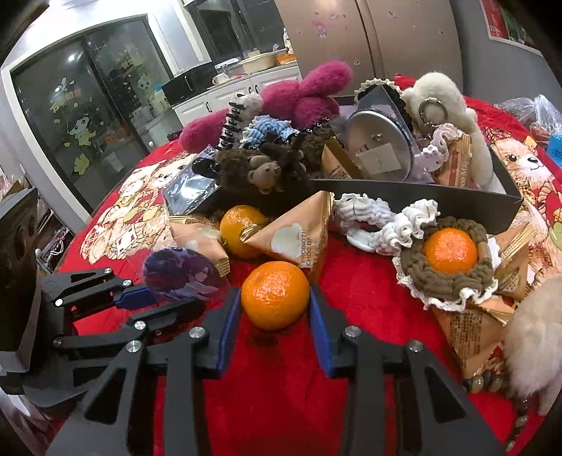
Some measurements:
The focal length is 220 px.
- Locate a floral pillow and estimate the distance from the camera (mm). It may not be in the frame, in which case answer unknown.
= unknown
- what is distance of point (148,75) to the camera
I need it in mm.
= 1419
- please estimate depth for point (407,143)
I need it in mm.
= 99
